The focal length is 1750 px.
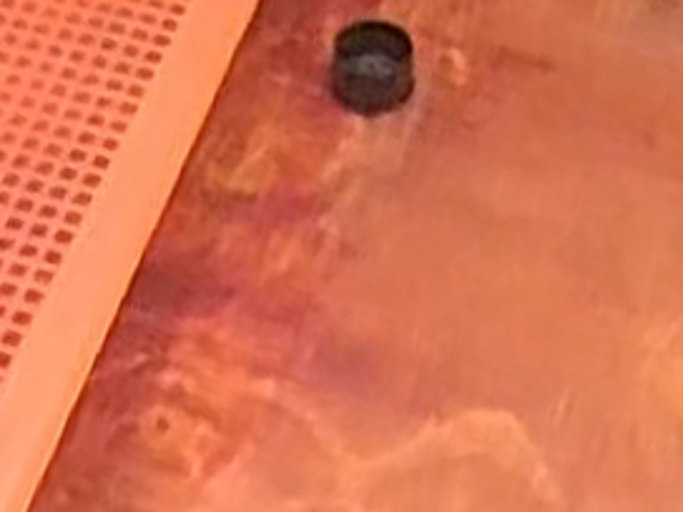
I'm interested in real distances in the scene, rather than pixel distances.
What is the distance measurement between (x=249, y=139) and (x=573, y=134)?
3.85 inches

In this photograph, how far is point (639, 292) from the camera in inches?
19.36

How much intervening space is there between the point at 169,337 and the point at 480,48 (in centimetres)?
14.3

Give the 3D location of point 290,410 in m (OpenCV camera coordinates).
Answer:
(-0.014, 0.042, 0.471)

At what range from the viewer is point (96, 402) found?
1.541 feet

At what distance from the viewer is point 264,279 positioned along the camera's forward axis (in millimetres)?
496

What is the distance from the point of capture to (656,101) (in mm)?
535

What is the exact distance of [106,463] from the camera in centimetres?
46.0

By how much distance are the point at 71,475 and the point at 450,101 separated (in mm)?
166

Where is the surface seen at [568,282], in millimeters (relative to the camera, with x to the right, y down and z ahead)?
(65, 8, 495)

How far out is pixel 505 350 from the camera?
482mm

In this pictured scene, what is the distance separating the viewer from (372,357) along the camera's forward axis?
481 mm

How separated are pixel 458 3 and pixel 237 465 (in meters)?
0.182

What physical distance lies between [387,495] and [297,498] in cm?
2.4

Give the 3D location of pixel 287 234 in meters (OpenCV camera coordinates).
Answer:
(-0.015, -0.006, 0.506)

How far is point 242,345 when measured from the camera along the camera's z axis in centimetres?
48.3

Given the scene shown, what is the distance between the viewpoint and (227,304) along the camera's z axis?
1.608ft

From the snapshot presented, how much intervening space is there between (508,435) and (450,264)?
5.8cm
